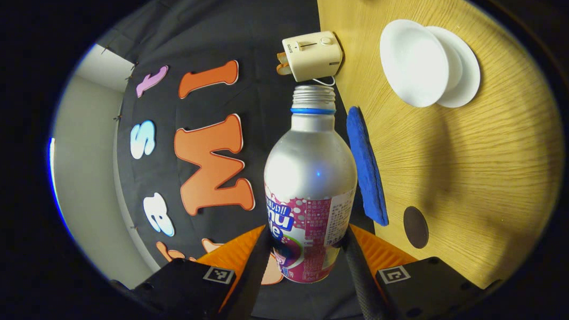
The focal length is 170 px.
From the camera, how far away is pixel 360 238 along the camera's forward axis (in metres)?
0.10

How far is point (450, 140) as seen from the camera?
9.6 centimetres

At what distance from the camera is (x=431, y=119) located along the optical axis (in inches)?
4.58

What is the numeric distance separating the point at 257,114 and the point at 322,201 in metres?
0.46

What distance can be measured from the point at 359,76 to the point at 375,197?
27.6cm

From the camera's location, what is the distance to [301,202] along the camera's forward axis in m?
0.08

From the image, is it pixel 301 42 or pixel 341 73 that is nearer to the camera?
pixel 301 42

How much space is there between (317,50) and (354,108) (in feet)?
0.57

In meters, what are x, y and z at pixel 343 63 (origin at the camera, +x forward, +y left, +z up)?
(0.337, -0.138, 0.272)

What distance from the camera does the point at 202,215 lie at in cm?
45.8

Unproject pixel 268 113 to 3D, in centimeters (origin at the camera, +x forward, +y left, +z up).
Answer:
(48.6, 5.0, 15.7)

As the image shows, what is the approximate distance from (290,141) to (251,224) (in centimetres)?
42.1

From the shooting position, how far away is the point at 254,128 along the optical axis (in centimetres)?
48.2

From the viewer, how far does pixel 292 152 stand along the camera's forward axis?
0.292ft

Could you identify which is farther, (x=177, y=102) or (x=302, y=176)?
(x=177, y=102)

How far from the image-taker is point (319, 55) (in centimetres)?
30.5

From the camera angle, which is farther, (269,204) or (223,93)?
(223,93)

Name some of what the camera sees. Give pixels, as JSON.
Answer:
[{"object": "water bottle", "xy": [310, 177]}]
